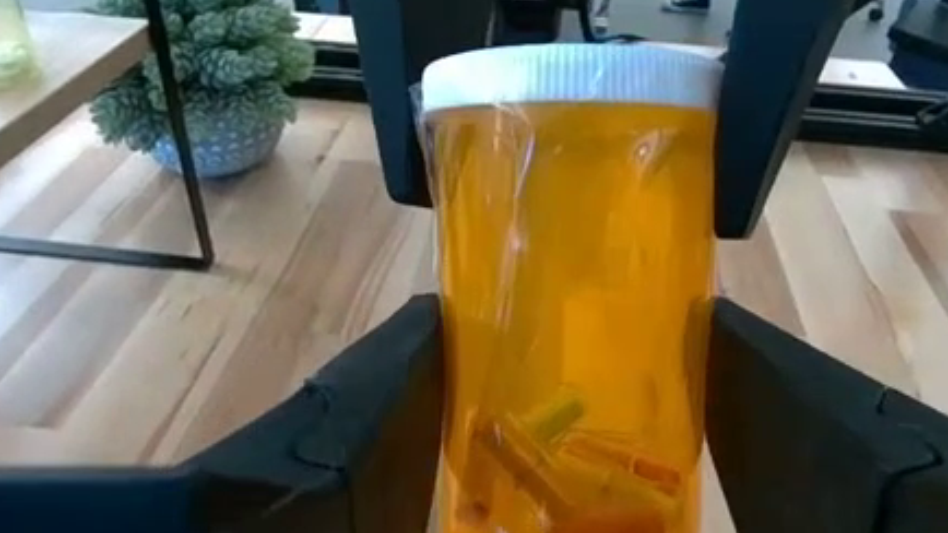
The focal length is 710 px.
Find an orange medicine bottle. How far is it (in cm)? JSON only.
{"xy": [575, 247], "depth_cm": 8.9}
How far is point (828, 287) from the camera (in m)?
0.427
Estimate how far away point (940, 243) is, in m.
0.469
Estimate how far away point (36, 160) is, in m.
0.492
